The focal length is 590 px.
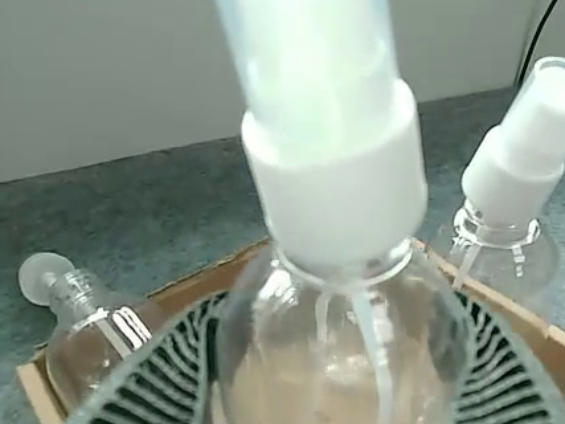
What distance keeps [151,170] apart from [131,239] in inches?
2.88

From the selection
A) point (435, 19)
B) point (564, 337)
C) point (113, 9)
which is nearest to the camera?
point (564, 337)

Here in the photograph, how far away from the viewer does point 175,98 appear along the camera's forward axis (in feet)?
1.349

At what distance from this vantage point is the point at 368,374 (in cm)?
8.8

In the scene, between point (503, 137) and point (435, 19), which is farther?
point (435, 19)

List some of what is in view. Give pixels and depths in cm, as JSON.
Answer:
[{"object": "uncapped bottle", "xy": [85, 330], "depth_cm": 21.0}]

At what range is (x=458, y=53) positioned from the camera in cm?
46.1

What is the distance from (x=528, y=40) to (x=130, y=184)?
0.338m

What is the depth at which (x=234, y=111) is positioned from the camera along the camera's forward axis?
0.430 metres

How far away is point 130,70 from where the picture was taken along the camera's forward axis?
0.392m

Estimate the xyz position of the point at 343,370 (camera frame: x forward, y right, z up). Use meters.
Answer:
(0.088, 0.009, -0.023)

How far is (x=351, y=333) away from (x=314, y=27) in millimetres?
45

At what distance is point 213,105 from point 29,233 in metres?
0.145

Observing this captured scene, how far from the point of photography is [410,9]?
430 millimetres

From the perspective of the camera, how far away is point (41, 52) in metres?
0.370

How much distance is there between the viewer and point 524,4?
45.8 centimetres

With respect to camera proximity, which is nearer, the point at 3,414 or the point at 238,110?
the point at 3,414

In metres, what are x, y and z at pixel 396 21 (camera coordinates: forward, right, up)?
(0.431, 0.084, 0.141)
